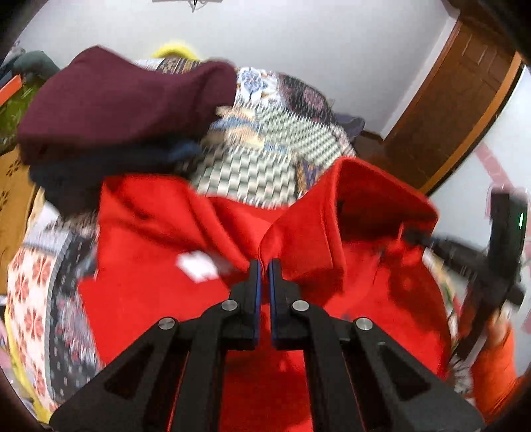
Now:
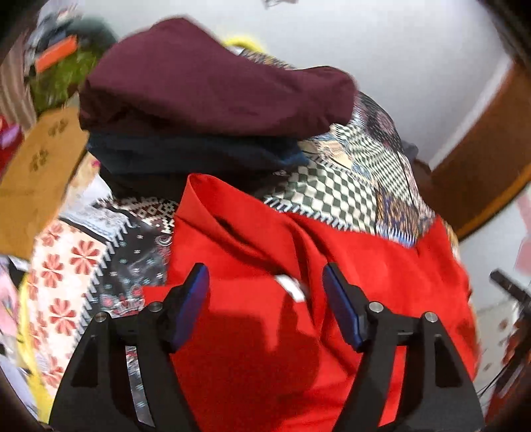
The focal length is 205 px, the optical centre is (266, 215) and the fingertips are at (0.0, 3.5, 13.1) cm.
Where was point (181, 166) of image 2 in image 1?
[97, 179]
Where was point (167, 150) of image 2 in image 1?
[81, 169]
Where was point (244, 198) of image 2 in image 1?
[148, 192]
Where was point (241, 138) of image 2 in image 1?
[128, 145]
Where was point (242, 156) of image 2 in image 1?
[136, 159]
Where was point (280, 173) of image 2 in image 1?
[185, 165]
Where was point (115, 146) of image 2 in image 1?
[48, 175]
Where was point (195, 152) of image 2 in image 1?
[100, 165]
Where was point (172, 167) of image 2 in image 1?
[91, 181]
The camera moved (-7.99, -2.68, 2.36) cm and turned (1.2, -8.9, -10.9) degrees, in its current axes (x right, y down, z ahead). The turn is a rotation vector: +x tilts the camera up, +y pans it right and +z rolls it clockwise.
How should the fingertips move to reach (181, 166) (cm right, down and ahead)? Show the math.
Match in image 1: (97, 179)
Lens distortion: too large to triangulate
Estimated depth ≈ 19.0 cm
Right of the camera ≈ -8.6 cm
Down from the camera ≈ -4.9 cm
From the fingertips = (right, down, depth) - fingertips = (-8.6, -4.9, 19.0) - (0.0, 3.5, 13.1) = (-8.6, -8.4, 5.9) cm
Between the fingers? no
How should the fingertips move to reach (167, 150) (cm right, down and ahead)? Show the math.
Match in image 1: (81, 169)
Lens distortion: too large to triangulate
Estimated depth ≈ 16.4 cm
Right of the camera ≈ -9.1 cm
Down from the camera ≈ -5.8 cm
From the fingertips = (right, down, depth) - fingertips = (-9.1, -5.8, 16.4) - (0.0, 3.5, 13.1) = (-9.1, -9.3, 3.3) cm
Between the fingers? no
